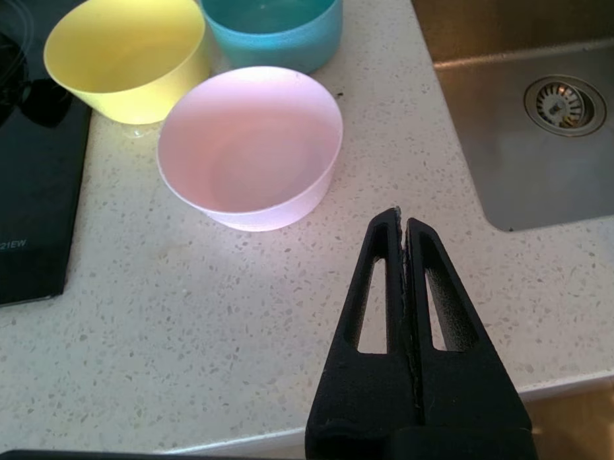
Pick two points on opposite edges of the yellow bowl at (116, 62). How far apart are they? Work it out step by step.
Physical size ~ 11.6 cm
Endpoints: (44, 62), (208, 62)
Size in the image = 208 - 44 = 164 px
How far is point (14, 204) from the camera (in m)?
0.31
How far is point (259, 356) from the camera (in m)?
0.26
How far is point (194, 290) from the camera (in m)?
0.28
